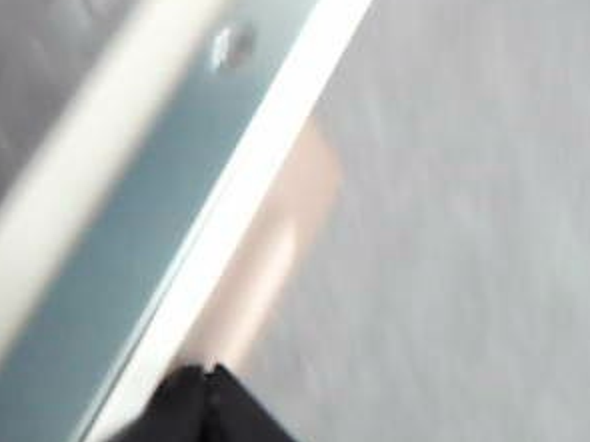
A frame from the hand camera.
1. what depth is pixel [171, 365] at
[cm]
The distance between the lens and pixel [171, 365] is 11.9 cm.
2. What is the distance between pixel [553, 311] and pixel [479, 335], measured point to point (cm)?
The straight-line distance between pixel [553, 311] and pixel [479, 335] is 2.5 cm.
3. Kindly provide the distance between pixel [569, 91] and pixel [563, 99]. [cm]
The vector from pixel [569, 91] to pixel [563, 99] has a length of 0.4 cm.
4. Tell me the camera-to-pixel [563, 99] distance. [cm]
From the viewpoint of this photo, pixel [563, 99] is 31.3 cm away.
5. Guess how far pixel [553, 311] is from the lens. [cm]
The estimated depth of pixel [553, 311] from the camera is 28.5 cm.
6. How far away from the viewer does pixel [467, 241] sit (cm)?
The estimated depth of pixel [467, 241] from the camera is 28.7 cm.
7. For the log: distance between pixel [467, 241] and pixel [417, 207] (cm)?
The real-world distance between pixel [467, 241] and pixel [417, 207] is approximately 1.8 cm.
